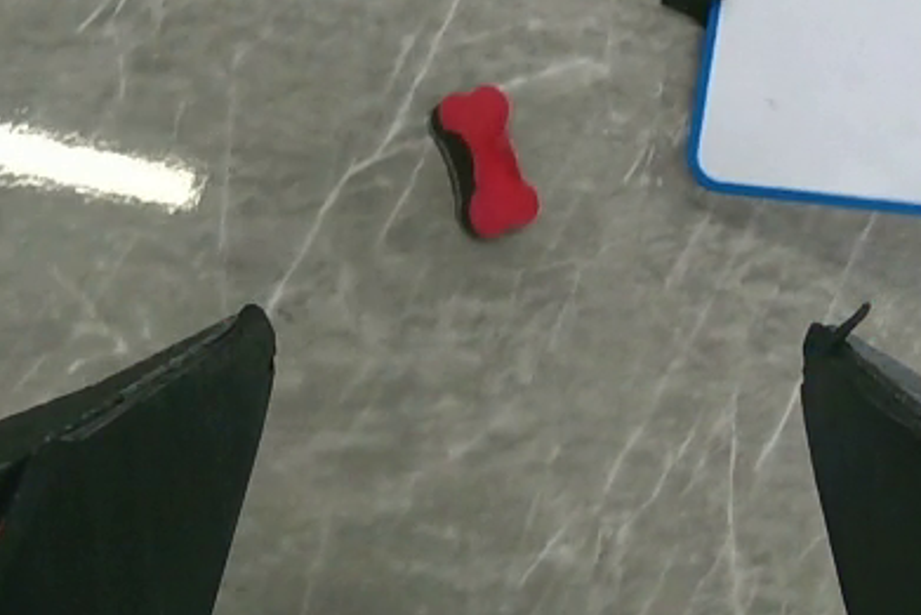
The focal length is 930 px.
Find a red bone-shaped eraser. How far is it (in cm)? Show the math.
Location: (493, 199)
Opposite edges: (464, 93), (505, 234)
Span in the image = sqrt((505 - 464)**2 + (234 - 93)**2) = 147 px
Physical span ~ 7.2 cm
Depth = focal length * physical span / span in the image = 930 * 7.2 / 147 = 45.6 cm
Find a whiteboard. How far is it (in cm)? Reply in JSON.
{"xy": [912, 53], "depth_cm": 48.9}
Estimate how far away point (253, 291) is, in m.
0.423
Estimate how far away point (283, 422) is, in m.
0.423
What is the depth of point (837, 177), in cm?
48.3
